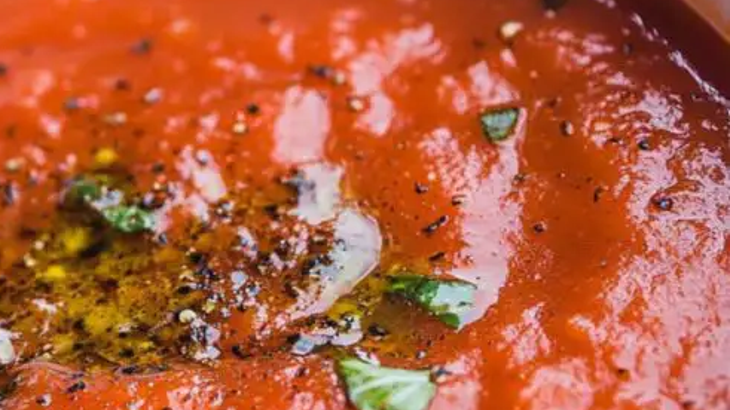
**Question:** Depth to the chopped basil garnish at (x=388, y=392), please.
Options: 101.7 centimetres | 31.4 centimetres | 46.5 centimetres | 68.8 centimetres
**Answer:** 31.4 centimetres

